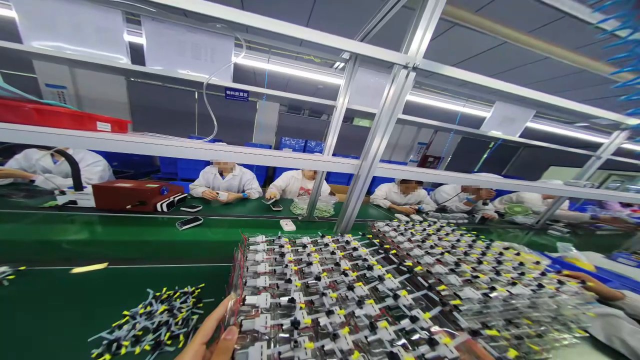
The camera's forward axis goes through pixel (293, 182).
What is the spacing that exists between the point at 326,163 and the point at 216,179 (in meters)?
0.98

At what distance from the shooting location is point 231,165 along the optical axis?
101.1 cm

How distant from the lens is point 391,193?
161.2 cm

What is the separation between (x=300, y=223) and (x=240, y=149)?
2.310 feet

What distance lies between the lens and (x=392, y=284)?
0.903 ft

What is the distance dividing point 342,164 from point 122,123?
2.611ft

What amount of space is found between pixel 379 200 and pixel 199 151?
1.52m

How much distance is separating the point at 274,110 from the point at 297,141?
6.195 ft

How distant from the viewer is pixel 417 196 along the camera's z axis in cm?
167.9

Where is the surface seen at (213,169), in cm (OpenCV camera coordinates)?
(-60.5, -12.6, 119.1)

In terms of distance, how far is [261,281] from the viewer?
26.6 cm

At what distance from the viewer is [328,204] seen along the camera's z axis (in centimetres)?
107.1

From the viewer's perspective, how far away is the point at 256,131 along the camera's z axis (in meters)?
4.50

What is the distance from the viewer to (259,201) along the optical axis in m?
1.19

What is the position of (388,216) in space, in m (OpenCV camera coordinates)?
(0.777, 0.368, 1.287)

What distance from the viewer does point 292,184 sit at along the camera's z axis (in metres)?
1.25

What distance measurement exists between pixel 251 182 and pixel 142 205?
2.068 ft

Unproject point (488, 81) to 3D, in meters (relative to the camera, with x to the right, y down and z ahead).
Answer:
(0.449, -0.307, 0.361)
